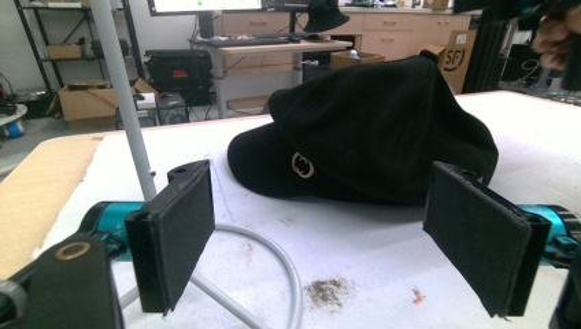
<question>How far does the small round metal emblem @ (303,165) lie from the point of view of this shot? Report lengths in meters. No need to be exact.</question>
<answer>0.26</answer>
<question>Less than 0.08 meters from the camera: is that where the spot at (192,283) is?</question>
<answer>no</answer>
